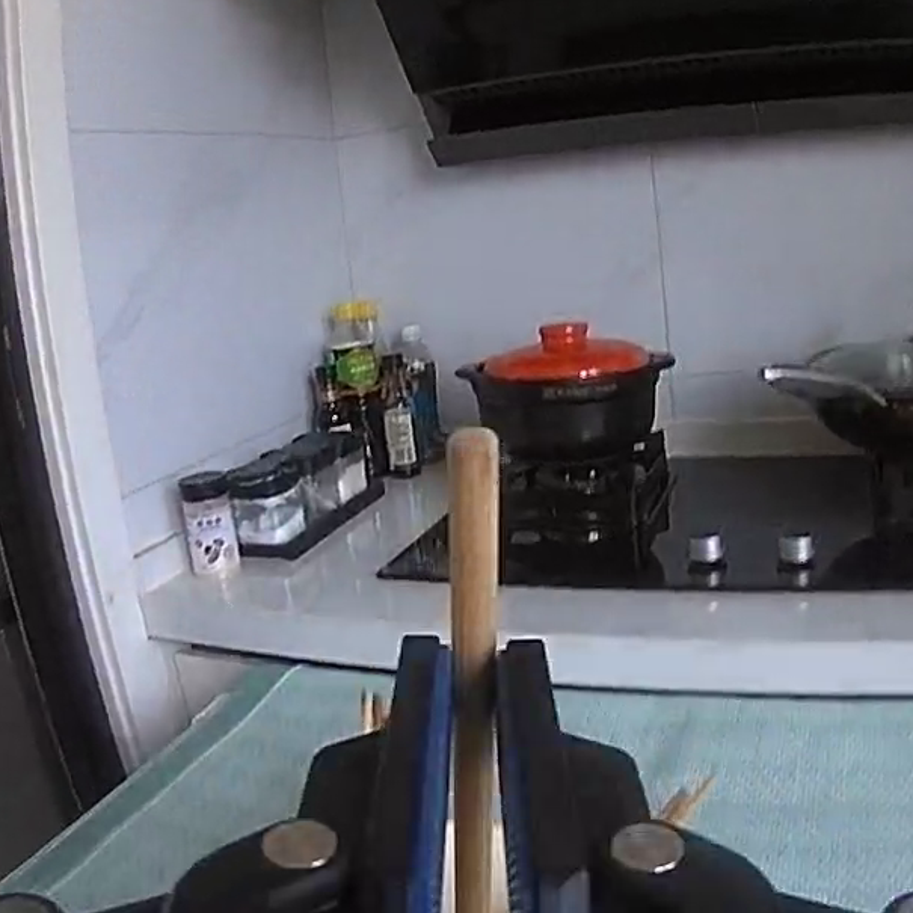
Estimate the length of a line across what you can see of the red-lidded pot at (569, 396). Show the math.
Real size: about 16.2 cm
Edge pixels: (544, 324), (609, 452)
Size in pixels = sqrt((609 - 544)^2 + (452 - 324)^2) = 144 px
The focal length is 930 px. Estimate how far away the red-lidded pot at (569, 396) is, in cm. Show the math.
Depth = focal length * real size / size in pixels = 930 * 16.2 / 144 = 104.6 cm
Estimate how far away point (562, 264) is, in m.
1.30
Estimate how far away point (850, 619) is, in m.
0.72
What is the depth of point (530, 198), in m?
1.30
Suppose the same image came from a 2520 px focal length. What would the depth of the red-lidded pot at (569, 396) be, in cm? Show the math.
Depth = focal length * real size / size in pixels = 2520 * 16.2 / 144 = 283.5 cm
